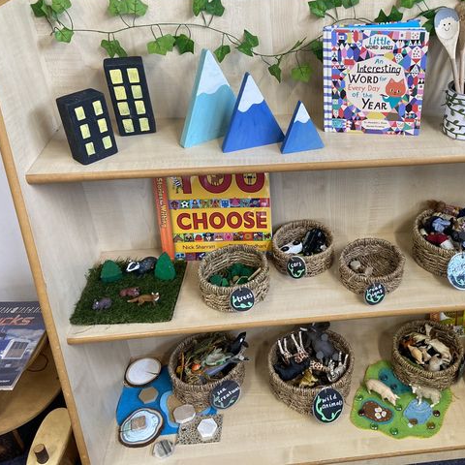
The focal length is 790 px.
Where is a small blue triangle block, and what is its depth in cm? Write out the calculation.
Pixel: (207, 104)
Endpoints: (201, 142), (212, 53)
Span in the image = √((212 - 201)² + (142 - 53)²) = 90 px
True span ≈ 16.4 cm
Depth = focal length × true span / span in the image = 790 × 16.4 / 90 = 144.0 cm
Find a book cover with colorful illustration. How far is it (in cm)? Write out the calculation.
Pixel: (212, 213)
Endpoints: (158, 219), (269, 206)
Span in the image = √((269 - 158)² + (219 - 206)²) = 112 px
True span ≈ 23.5 cm
Depth = focal length × true span / span in the image = 790 × 23.5 / 112 = 165.8 cm
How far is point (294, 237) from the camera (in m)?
1.719
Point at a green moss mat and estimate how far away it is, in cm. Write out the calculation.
Pixel: (122, 303)
Endpoints: (75, 306), (180, 289)
Span in the image = √((180 - 75)² + (306 - 289)²) = 106 px
True span ≈ 21.3 cm
Depth = focal length × true span / span in the image = 790 × 21.3 / 106 = 158.7 cm
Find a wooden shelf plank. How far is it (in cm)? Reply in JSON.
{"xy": [340, 150], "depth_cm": 145.9}
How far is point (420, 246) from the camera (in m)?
1.662
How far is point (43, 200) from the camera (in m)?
1.425
